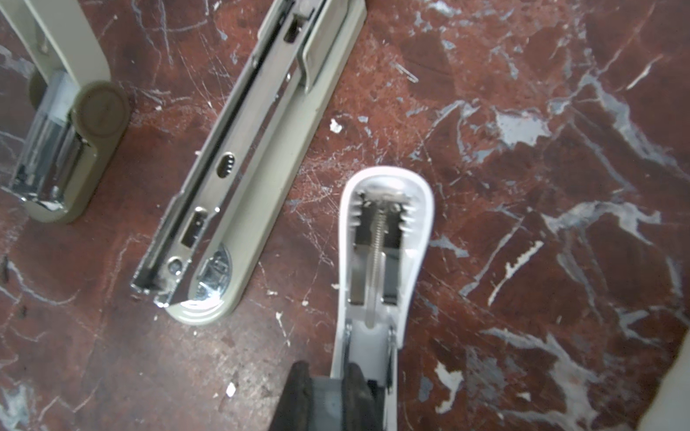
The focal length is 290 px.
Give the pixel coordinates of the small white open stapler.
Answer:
(385, 234)

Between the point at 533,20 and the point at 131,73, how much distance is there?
0.626ft

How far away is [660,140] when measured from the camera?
0.13m

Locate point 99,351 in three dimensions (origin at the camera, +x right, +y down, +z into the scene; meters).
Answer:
(-0.109, 0.056, 0.124)

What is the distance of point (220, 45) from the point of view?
139 mm

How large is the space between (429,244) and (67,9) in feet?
0.52

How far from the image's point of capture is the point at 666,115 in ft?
0.43

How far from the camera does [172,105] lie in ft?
0.45

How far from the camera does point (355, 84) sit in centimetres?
13.5

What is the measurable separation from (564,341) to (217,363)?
5.43 inches

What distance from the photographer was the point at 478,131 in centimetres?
13.1

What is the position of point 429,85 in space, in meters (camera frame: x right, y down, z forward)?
(0.037, -0.054, 0.134)

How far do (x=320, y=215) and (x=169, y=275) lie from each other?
6.1 cm

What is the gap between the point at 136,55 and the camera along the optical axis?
139 mm

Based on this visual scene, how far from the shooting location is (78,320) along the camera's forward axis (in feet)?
0.41

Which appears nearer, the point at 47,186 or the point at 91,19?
the point at 47,186

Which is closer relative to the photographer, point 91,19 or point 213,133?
point 213,133
